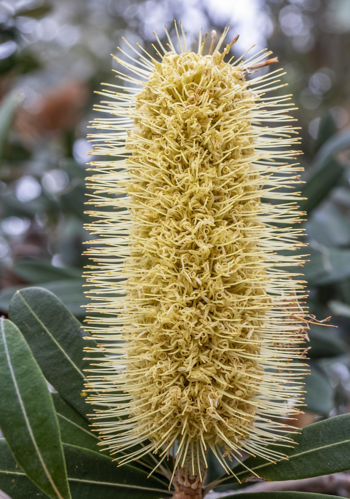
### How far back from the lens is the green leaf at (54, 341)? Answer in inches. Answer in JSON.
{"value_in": 9.1}

